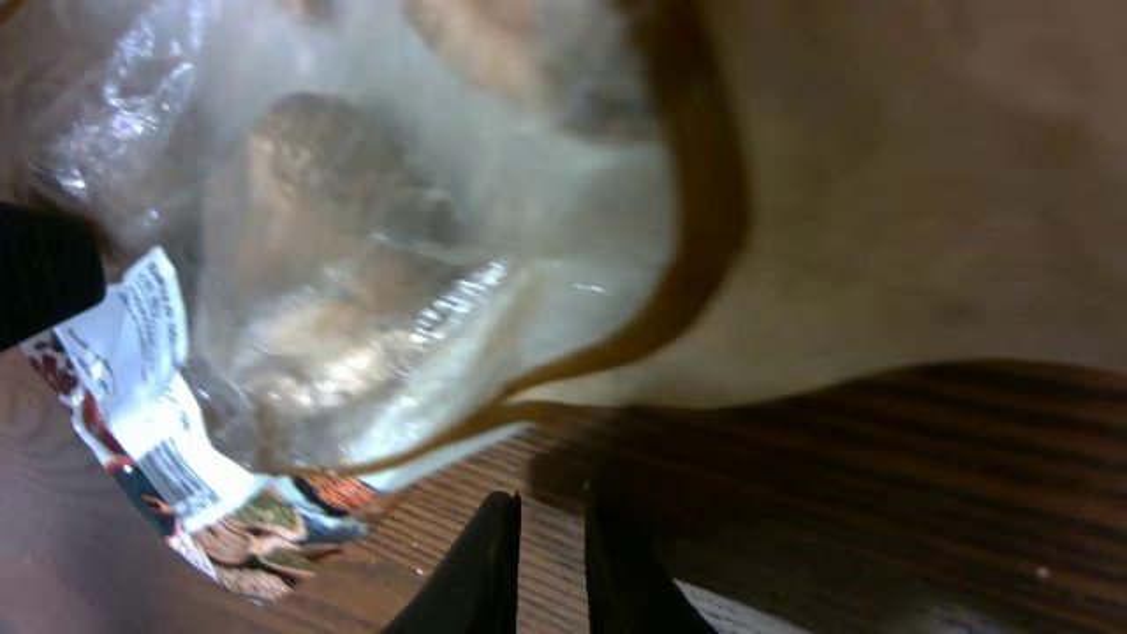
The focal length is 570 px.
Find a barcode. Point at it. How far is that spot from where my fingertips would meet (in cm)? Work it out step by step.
Where the fingertips would meet: pixel (557, 524), depth: about 9.5 cm
Barcode: pixel (189, 495), depth: about 11.4 cm
Forward = object depth - fingertip depth = 11.4 - 9.5 = 1.9 cm
Right of the fingertips: about -7.4 cm
Down from the fingertips: about 0.2 cm
Distance = sqrt(forward^2 + right^2 + down^2) = sqrt(1.9^2 + (-7.4)^2 + 0.2^2) = 7.6 cm
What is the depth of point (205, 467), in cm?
11.0
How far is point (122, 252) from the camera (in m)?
0.111
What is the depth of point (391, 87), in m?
0.084
